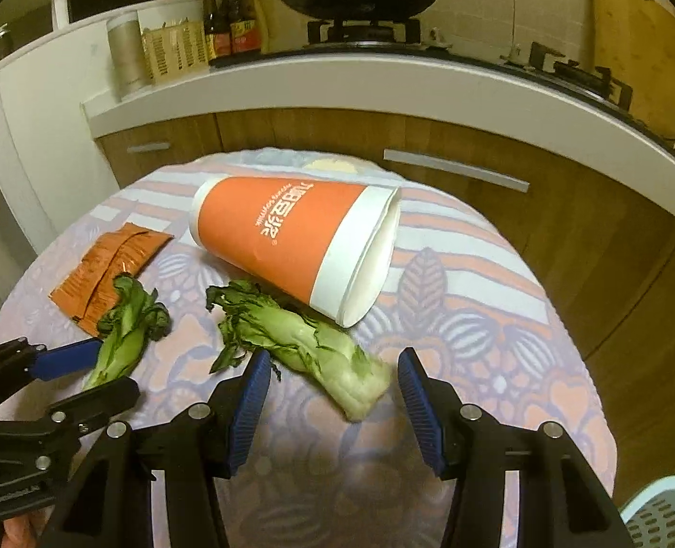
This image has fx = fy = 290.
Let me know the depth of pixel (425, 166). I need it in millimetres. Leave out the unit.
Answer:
260
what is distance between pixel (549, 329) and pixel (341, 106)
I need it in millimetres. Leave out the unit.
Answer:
250
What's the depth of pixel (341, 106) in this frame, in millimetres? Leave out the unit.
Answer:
246
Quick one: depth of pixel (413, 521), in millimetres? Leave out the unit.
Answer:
83
